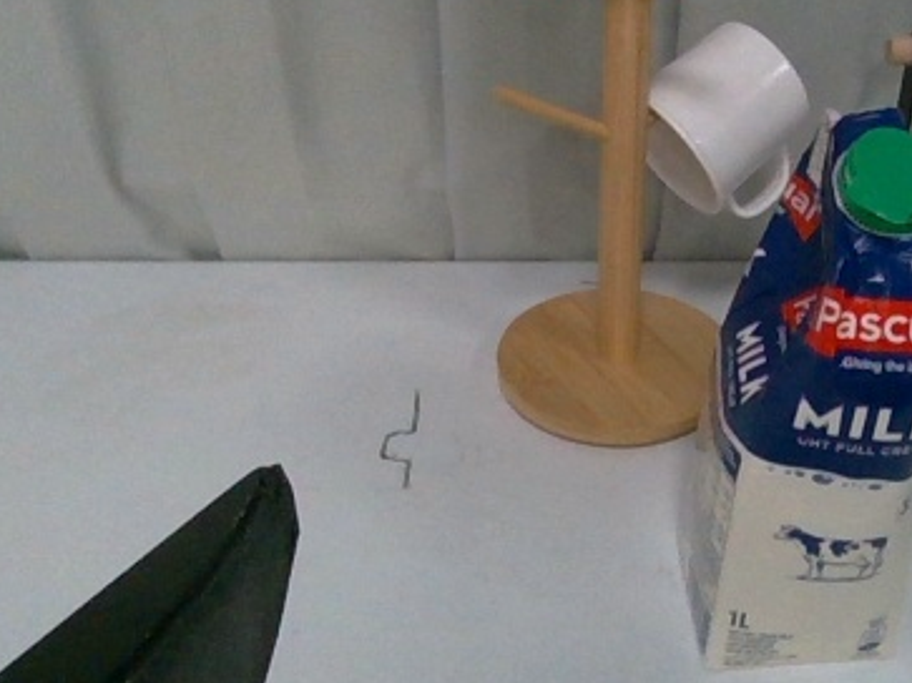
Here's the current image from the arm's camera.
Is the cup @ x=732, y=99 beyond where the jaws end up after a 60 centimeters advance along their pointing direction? no
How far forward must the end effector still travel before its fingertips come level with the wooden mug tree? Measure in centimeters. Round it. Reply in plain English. About 35 centimeters along the axis.
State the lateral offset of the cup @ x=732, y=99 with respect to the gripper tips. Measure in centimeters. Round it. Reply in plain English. My estimate is 6 centimeters to the right.
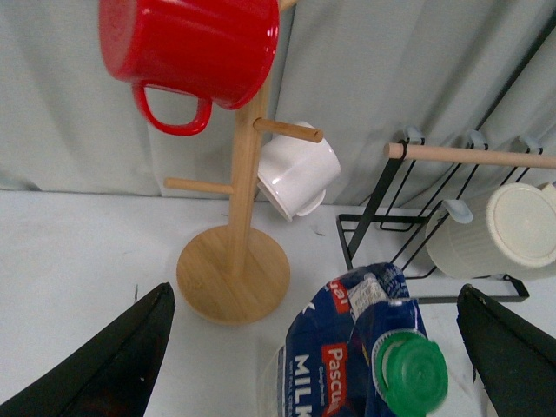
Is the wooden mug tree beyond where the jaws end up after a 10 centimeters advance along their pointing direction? yes
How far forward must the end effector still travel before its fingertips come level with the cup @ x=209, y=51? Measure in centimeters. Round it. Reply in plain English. About 10 centimeters along the axis.
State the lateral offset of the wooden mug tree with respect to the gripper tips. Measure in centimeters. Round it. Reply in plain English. My estimate is 6 centimeters to the left.
